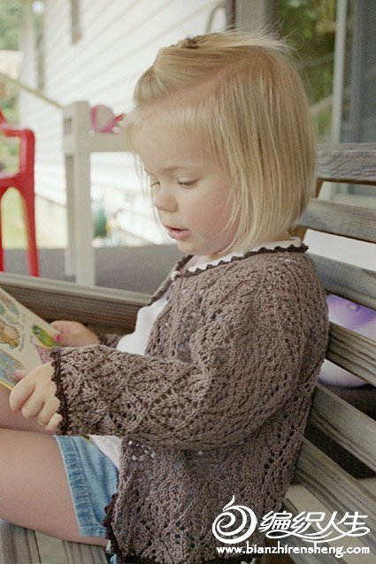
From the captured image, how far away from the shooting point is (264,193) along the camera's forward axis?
0.96 metres

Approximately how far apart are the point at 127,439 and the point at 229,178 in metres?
0.37

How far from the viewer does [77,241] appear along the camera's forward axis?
3.16m

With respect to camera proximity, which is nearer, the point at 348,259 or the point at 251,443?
the point at 251,443

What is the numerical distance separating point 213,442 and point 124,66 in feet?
18.2

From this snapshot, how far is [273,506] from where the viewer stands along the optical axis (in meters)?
0.95

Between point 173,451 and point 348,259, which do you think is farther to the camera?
point 348,259

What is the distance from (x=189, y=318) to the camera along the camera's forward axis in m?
0.93

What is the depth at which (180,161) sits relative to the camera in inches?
37.8

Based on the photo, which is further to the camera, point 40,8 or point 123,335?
point 40,8

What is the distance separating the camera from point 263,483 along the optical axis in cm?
93

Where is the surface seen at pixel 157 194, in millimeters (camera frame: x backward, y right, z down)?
(-1008, -42, -120)

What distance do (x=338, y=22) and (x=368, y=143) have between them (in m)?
2.51

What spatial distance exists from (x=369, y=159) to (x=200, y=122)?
23 cm

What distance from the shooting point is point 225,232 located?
1.00 meters

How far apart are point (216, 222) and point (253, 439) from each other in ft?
0.96

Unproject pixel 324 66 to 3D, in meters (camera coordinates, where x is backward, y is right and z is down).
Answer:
(-3.44, 0.64, -1.02)

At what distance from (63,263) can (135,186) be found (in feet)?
5.68

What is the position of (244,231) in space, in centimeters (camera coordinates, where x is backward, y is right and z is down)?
(-99, 8, -7)

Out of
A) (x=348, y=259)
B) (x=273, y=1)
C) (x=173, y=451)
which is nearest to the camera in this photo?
(x=173, y=451)

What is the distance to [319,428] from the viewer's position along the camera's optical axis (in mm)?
963

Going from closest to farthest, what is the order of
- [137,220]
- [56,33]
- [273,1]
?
[273,1], [137,220], [56,33]

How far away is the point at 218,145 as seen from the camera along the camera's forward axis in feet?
3.11
